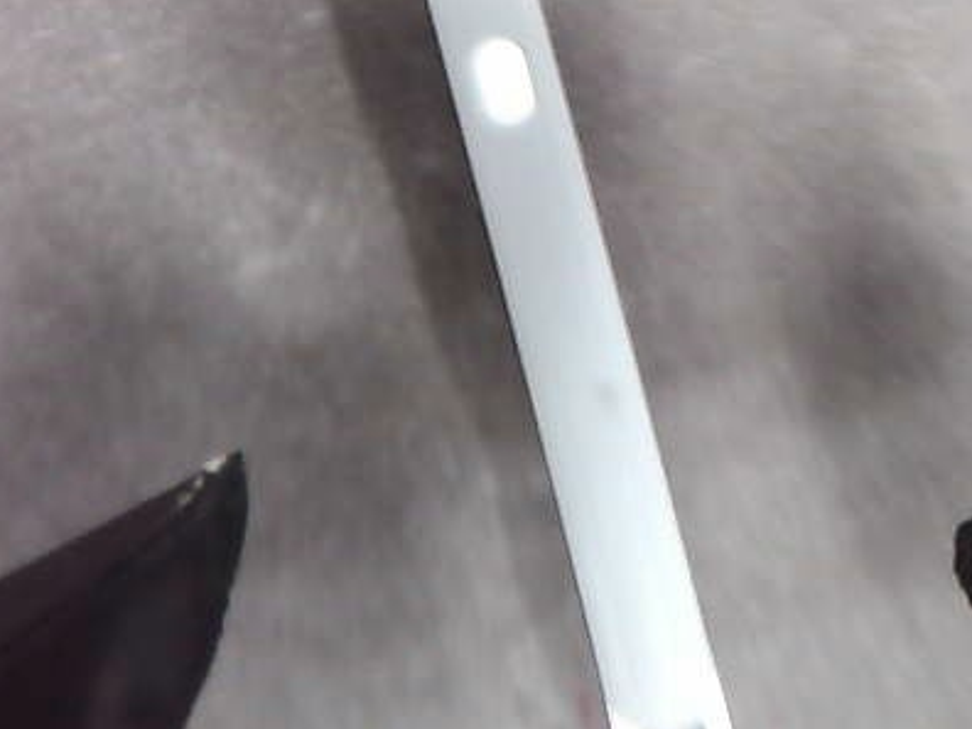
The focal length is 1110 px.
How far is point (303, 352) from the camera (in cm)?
19.3
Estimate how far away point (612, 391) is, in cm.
18.4
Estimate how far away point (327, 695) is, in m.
0.181
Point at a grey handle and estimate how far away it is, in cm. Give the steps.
Position in the image: (563, 317)
Opposite edges: (521, 355), (625, 328)
Span in the image = sqrt((625 - 521)^2 + (355 - 328)^2) = 107 px
Physical span ≈ 1.9 cm
Depth = focal length * physical span / span in the image = 1110 * 1.9 / 107 = 19.7 cm
